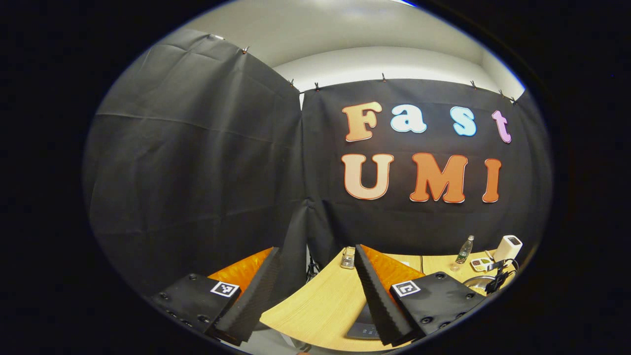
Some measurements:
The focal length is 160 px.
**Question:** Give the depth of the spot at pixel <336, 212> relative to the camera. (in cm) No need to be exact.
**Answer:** 101 cm.

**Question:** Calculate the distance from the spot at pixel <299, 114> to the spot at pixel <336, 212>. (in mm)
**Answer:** 838 mm.

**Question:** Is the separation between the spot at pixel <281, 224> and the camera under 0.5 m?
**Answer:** Nope.

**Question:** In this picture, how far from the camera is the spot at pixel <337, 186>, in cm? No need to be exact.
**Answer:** 101 cm.

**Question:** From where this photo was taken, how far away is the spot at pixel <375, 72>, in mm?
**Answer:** 876 mm.

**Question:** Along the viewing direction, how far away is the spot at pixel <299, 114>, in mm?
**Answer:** 1078 mm.

